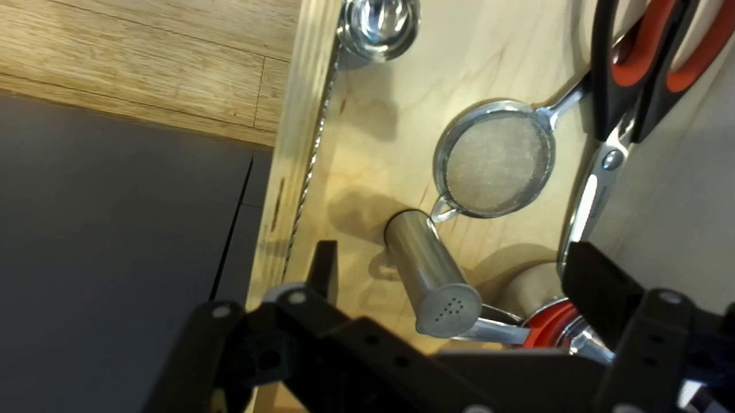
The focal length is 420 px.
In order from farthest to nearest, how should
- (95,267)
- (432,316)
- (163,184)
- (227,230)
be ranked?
(163,184), (227,230), (95,267), (432,316)

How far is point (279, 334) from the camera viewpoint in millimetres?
112

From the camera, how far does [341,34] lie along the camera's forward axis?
7.76 inches

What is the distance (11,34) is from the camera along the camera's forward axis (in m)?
0.71

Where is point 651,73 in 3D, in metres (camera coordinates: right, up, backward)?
(0.160, 0.076, -0.239)

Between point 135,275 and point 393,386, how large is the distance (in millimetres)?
348

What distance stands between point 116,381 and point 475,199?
25.1 centimetres

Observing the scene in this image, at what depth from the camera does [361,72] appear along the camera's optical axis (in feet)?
0.74

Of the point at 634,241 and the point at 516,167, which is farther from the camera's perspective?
the point at 634,241

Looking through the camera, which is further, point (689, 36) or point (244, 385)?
point (689, 36)

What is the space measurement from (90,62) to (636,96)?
2.785 ft

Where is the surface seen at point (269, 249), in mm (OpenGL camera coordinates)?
(-39, -16, -163)

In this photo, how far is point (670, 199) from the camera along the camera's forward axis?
0.27m

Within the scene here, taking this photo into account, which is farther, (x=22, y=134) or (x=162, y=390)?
(x=22, y=134)

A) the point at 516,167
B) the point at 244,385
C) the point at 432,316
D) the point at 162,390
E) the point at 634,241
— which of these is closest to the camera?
the point at 162,390

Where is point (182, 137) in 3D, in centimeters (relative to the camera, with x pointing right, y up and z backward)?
(-32.0, 12.1, -72.1)

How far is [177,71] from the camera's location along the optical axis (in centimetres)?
78.0

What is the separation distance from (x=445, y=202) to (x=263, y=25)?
25.60 inches

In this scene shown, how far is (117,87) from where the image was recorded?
2.542 feet

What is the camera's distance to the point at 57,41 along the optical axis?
0.73 m

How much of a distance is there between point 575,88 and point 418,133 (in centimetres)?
9.4

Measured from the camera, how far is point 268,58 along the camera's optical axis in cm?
79.5

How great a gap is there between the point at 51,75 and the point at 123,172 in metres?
0.38
